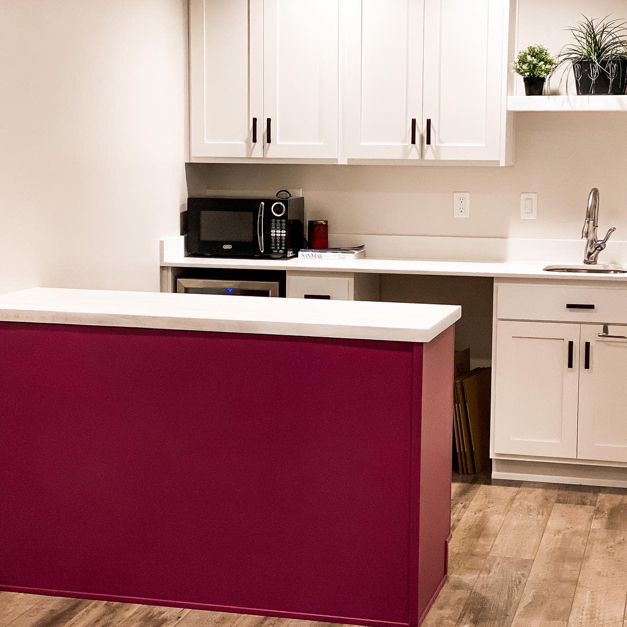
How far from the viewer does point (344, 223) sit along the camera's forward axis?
4.66m

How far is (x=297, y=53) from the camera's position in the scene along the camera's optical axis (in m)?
4.26

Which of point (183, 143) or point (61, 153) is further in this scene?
point (183, 143)

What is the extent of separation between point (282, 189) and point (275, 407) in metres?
2.22

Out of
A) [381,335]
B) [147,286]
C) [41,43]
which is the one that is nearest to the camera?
[381,335]

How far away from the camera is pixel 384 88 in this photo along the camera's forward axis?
420cm

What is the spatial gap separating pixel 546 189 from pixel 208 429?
2.29 meters

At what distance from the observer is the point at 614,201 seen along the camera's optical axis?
430cm

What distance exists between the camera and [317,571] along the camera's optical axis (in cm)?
268

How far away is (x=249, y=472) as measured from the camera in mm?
2696

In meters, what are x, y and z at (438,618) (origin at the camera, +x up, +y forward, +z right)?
(-0.83, 2.73, 0.34)

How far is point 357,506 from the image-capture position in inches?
103

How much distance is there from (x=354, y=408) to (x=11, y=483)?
103 cm

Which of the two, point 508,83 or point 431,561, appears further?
point 508,83

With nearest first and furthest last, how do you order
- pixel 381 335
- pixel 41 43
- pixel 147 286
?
pixel 381 335
pixel 41 43
pixel 147 286

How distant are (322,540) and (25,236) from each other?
1.36 m

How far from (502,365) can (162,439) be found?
1713 millimetres

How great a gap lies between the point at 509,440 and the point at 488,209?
108cm

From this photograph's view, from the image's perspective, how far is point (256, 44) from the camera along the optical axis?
430cm

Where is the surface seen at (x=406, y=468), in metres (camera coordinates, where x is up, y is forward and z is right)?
(-0.40, 2.58, 0.24)

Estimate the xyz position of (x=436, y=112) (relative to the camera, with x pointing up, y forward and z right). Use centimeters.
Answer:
(84, 415, 51)

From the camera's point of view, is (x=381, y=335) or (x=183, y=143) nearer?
(x=381, y=335)

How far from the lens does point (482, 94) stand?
4.10 m
